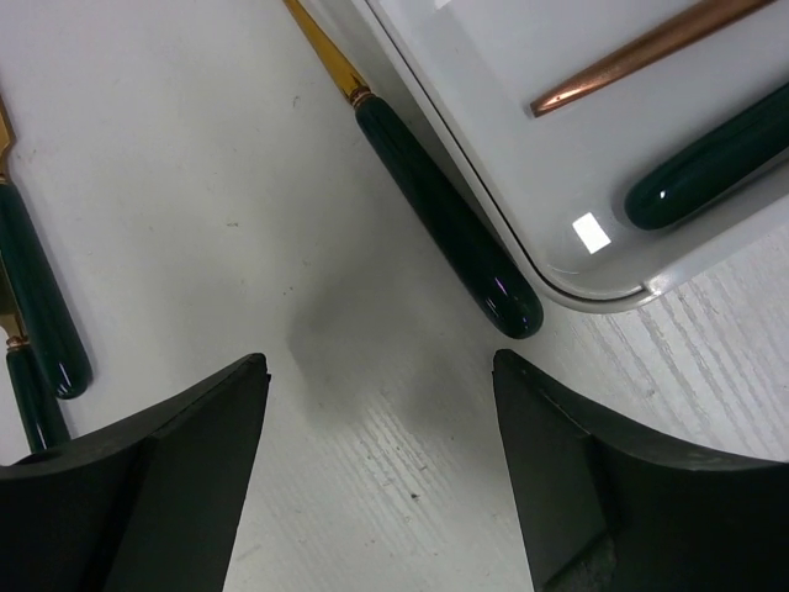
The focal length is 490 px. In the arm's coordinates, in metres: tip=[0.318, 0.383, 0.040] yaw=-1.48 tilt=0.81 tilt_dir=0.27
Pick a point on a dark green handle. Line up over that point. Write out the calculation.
Dark green handle: at (445, 221)
Spot straight below the gripper: (385, 356)
Offset right in the picture ≈ 0.021 m
Offset up in the picture ≈ 0.042 m
Picture right, in the arm's axes = (cos(yaw), sin(yaw)) = (cos(-1.48), sin(-1.48)) = (0.091, -0.996)
Picture up, in the arm's axes = (-sin(yaw), cos(yaw)) = (0.996, 0.091)
Move = offset right × picture right + offset up × picture up = 0.021 × (0.091, -0.996) + 0.042 × (0.996, 0.091) = (0.044, -0.017) m
Target = tip + move = (0.318, 0.383) + (0.044, -0.017) = (0.362, 0.366) m
Length of the move = √(0.044² + (-0.017)²) = 0.047 m
Lined up before the move (within 0.02 m)? 0.047 ≥ 0.02, so no
